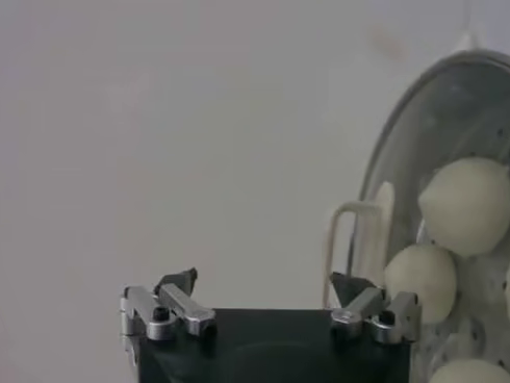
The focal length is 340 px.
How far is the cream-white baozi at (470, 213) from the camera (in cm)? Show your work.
Real span ≈ 7.2 cm
Edges: (455, 162), (482, 252)
Span in the image = √((482 − 455)² + (252 − 162)²) = 94 px
Depth = focal length × real span ÷ span in the image = 340 × 7.2 ÷ 94 = 26.0 cm
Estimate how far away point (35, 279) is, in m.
0.600
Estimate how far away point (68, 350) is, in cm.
59.5
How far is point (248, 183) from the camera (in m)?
0.604
